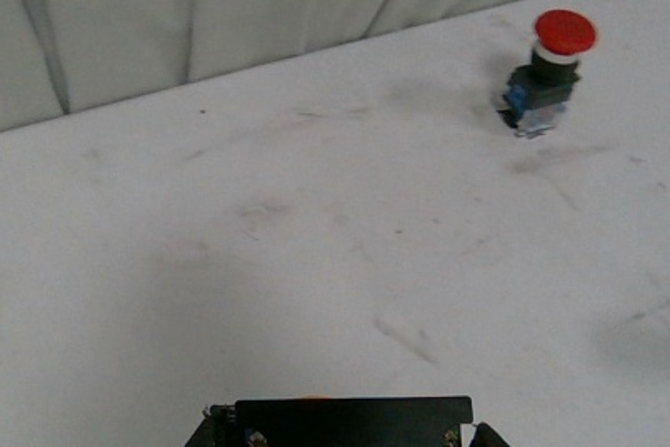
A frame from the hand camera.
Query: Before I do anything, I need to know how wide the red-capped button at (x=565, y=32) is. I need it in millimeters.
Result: 36mm
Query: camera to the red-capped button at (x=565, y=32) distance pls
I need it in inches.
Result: 15.9in
